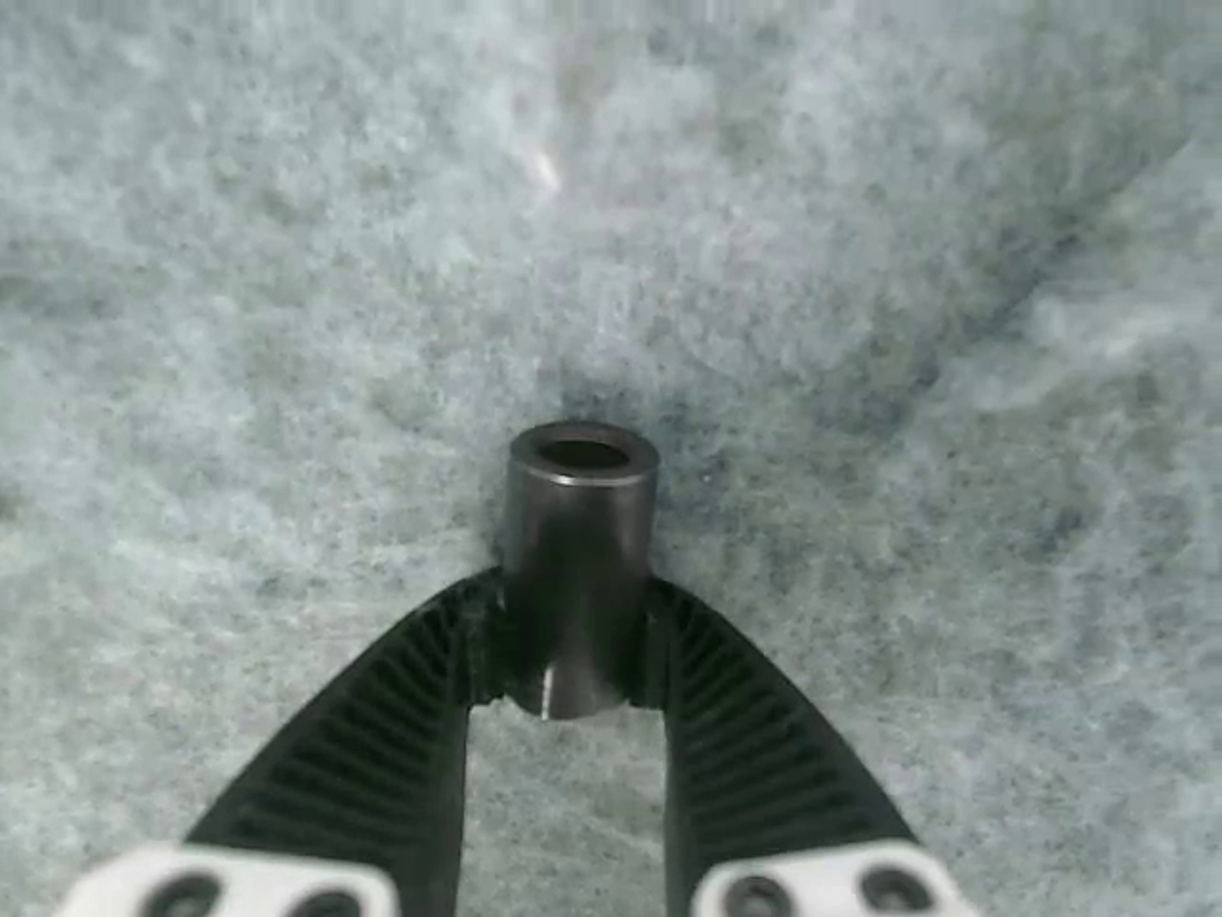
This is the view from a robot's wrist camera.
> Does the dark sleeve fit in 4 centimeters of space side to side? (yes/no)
yes
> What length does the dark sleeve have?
I make the dark sleeve about 3.9 centimeters.
